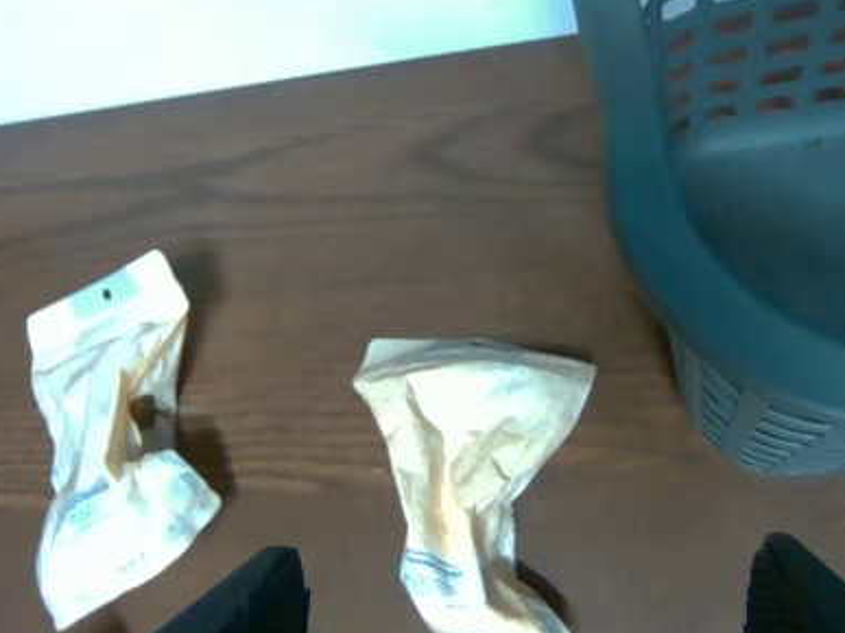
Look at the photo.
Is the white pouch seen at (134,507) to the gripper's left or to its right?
left
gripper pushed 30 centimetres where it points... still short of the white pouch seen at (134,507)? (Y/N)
N
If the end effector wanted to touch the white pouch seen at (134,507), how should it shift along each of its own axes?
20.2 centimetres left, 19.9 centimetres down, 25.3 centimetres forward
